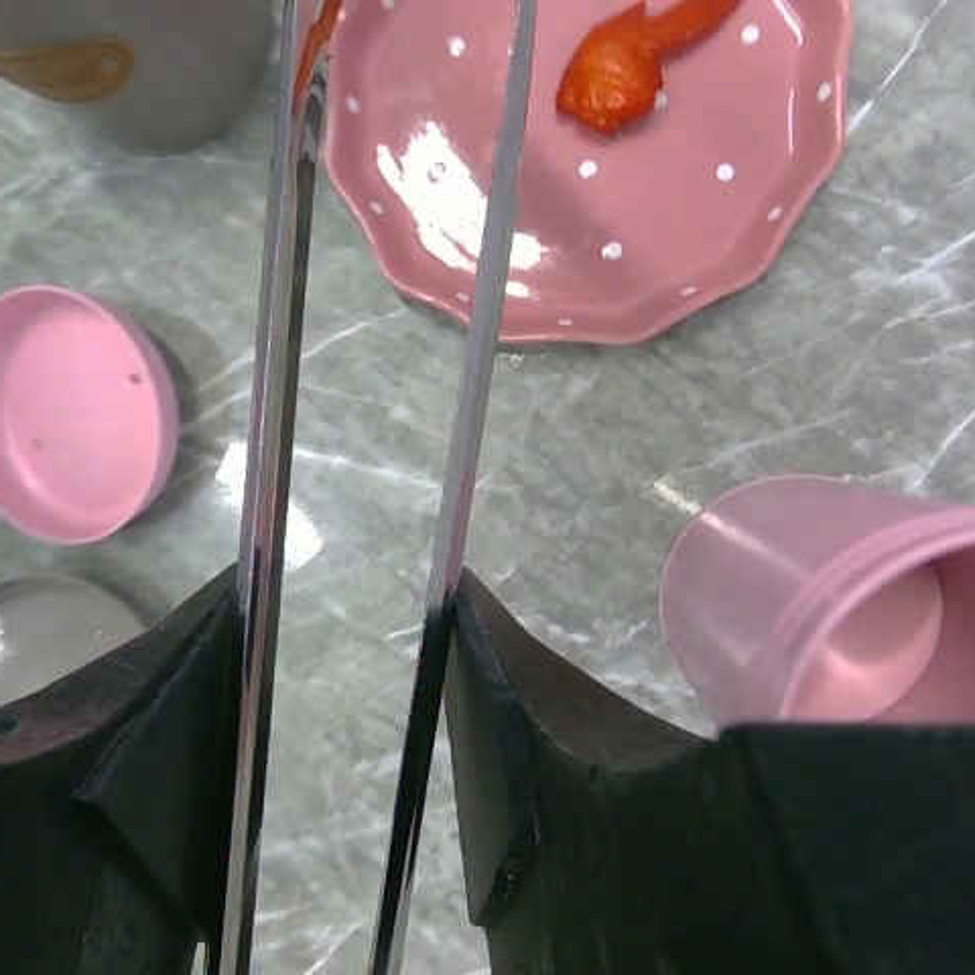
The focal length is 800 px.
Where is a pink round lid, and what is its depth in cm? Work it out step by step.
Position in the image: (66, 421)
Opposite edges: (65, 291), (65, 543)
Span in the image = 543 - 291 = 252 px
Actual span ≈ 11.1 cm
Distance = focal length * actual span / span in the image = 800 * 11.1 / 252 = 35.2 cm
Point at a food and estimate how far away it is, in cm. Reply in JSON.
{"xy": [612, 80], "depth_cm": 29.8}
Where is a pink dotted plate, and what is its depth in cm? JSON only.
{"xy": [648, 222], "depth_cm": 31.4}
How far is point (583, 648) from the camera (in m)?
0.340
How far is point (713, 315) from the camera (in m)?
0.321
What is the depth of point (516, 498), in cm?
34.1
